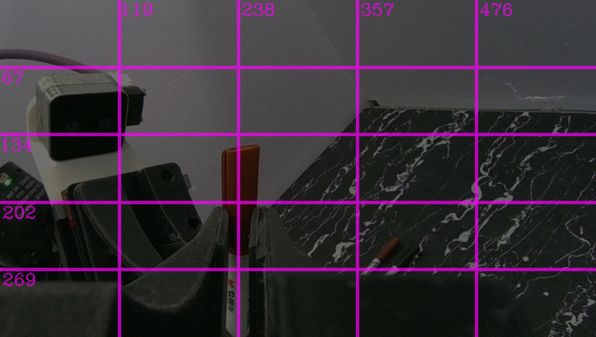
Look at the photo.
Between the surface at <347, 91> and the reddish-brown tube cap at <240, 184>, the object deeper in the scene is the surface at <347, 91>.
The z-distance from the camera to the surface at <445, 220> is 57.8cm.
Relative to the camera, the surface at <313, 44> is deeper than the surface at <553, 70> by 29.1cm.
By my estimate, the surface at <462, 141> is 68.6cm from the camera.
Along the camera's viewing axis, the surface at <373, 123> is 89.4cm out.
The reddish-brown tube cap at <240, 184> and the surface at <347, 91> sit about 86.5cm from each other.
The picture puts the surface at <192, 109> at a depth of 78.1cm.
